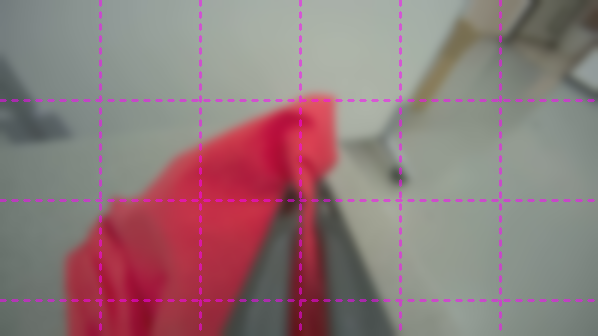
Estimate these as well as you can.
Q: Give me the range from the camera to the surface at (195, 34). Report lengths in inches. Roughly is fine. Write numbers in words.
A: Eighteen inches
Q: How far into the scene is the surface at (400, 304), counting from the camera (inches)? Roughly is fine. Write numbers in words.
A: Eight inches
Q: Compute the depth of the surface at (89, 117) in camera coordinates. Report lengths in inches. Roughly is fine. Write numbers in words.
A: Twenty inches
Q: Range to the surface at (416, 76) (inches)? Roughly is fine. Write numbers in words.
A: Twenty-nine inches
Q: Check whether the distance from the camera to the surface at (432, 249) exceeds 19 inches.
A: Yes
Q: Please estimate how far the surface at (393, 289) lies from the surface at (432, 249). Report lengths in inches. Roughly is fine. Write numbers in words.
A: Twenty inches
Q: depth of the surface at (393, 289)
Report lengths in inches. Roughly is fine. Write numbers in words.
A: Nine inches
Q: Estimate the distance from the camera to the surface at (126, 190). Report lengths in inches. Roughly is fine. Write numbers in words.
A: Nine inches
